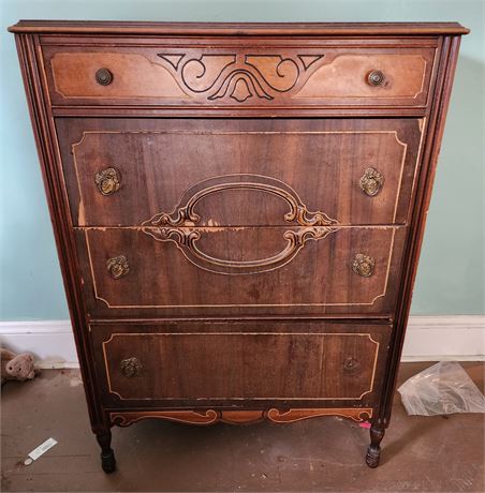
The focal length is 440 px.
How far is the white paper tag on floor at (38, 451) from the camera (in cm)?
154.9
